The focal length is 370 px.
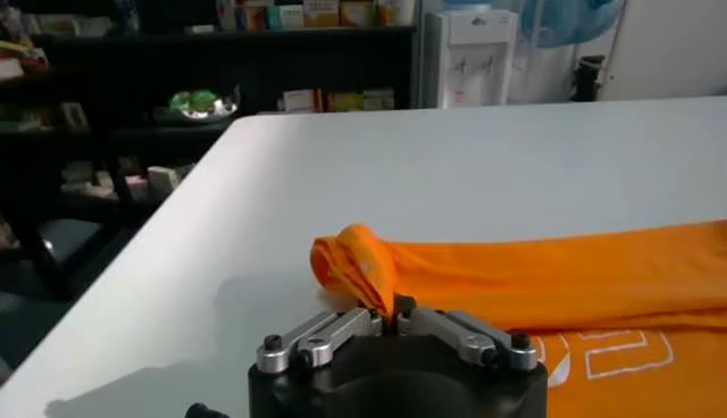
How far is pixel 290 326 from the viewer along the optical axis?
0.245 metres

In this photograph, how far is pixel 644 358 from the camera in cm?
23.1

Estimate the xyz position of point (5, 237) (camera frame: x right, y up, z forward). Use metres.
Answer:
(-1.467, -0.103, 1.500)

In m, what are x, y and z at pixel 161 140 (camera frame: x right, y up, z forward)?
(-0.939, 0.331, 1.697)

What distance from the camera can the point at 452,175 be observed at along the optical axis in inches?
16.77

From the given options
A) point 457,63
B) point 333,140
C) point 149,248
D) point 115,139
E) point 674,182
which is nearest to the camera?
point 149,248

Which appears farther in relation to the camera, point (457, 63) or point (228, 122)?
point (228, 122)

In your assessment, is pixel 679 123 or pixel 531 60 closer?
pixel 679 123

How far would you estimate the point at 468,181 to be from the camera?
1.347ft

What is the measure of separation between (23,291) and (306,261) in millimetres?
1695

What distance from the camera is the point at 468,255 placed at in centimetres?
28.3

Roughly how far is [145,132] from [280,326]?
1.785m

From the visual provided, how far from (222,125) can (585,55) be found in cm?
179.3

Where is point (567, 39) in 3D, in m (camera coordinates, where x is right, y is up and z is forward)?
(0.799, 0.690, 1.473)

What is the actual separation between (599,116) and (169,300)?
629 mm

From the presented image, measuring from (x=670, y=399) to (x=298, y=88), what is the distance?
6.127 ft

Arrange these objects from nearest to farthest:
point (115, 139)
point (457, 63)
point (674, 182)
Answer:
point (674, 182) < point (457, 63) < point (115, 139)

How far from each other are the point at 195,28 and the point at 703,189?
1.849 meters

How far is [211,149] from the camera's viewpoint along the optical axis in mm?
520

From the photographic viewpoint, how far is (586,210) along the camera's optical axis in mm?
351

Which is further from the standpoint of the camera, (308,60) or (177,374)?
(308,60)

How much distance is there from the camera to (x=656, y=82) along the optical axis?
1.937 metres

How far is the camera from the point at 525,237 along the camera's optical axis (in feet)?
1.042
